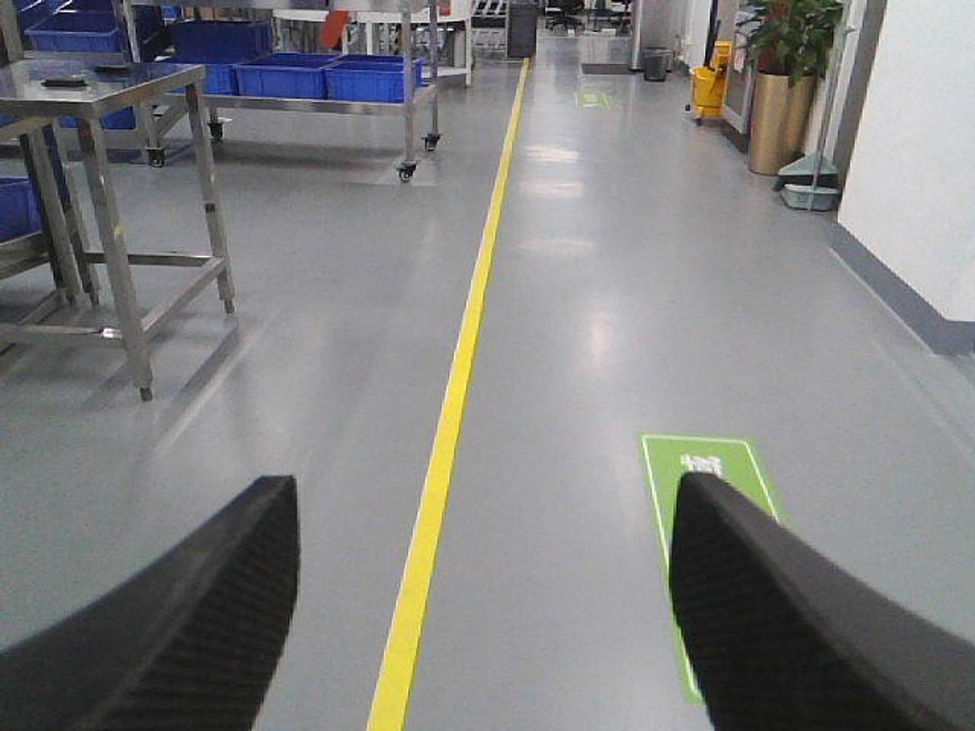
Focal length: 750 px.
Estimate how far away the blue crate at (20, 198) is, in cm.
232.9
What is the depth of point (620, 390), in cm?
217.1
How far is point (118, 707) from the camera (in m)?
0.061
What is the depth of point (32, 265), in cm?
242.2
